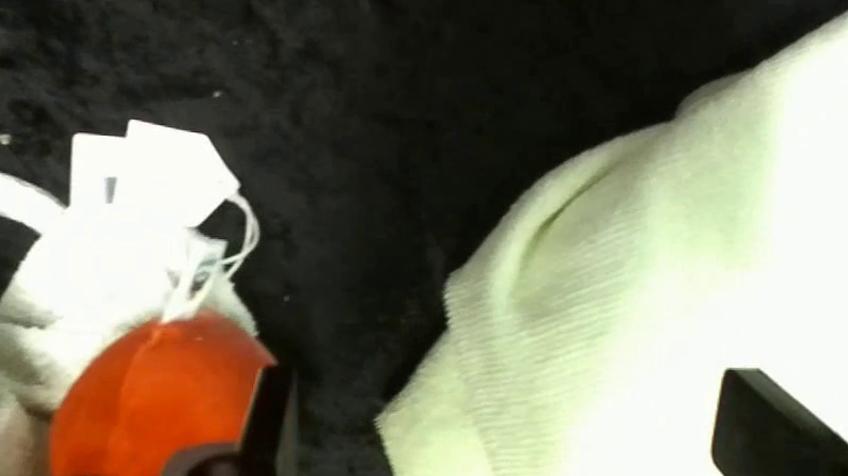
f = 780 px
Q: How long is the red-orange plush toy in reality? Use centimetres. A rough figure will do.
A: 7 centimetres
